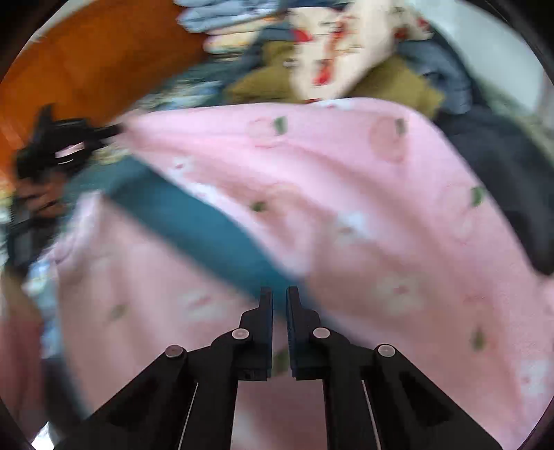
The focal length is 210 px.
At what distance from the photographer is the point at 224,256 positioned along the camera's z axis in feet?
0.594

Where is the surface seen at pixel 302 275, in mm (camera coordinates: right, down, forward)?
(20, 28, 161)

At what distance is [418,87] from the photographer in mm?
165

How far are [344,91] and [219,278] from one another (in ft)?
0.732

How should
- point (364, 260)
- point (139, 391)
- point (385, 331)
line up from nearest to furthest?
point (139, 391)
point (385, 331)
point (364, 260)

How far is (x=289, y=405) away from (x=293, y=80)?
13.26 inches

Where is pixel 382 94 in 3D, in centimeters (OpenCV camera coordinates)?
(12.3, -16.7, 18.4)

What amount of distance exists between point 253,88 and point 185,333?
36.1cm

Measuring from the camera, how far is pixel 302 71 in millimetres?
199

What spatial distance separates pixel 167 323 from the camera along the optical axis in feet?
0.484

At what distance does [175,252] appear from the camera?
0.188m

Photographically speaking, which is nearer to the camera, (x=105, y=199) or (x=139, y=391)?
(x=139, y=391)

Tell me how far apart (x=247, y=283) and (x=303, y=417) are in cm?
11.3

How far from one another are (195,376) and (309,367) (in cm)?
4.1

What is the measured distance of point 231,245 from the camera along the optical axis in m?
0.186

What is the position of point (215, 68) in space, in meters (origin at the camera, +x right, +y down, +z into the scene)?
(-0.209, -0.589, 0.546)

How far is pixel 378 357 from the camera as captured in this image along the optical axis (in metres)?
0.063

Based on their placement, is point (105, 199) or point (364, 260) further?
point (105, 199)

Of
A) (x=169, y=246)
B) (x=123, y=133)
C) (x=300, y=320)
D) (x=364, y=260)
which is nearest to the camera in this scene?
(x=300, y=320)

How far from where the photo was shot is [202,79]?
49.8cm

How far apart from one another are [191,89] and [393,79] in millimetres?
530

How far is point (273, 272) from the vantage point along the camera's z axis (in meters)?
0.168

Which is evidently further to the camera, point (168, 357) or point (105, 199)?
point (105, 199)
